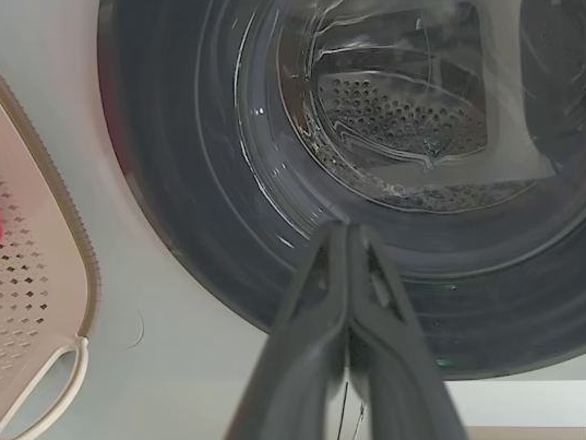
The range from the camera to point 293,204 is 453 millimeters.
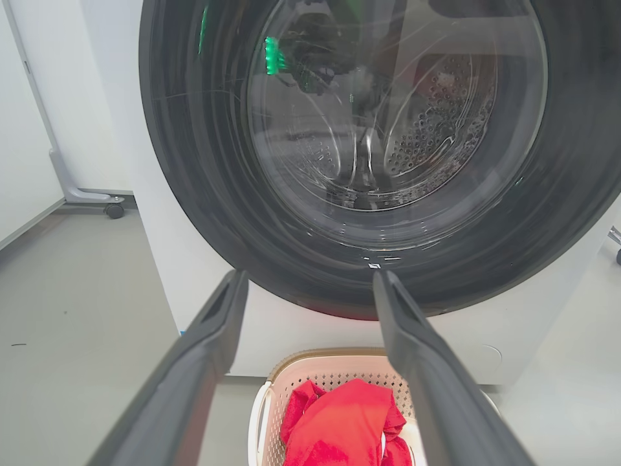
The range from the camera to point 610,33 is 254 millimeters.
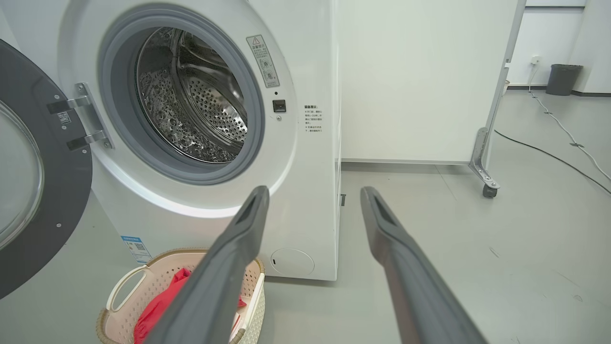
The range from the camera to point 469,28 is 748 millimeters.
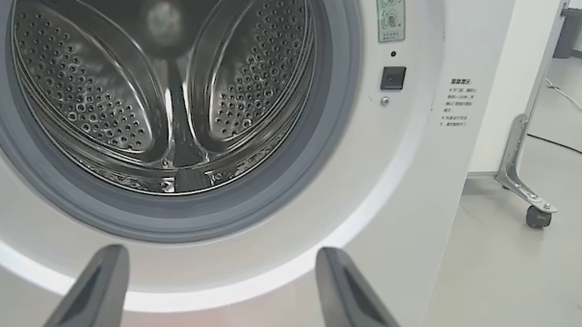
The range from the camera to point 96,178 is 418 millimeters.
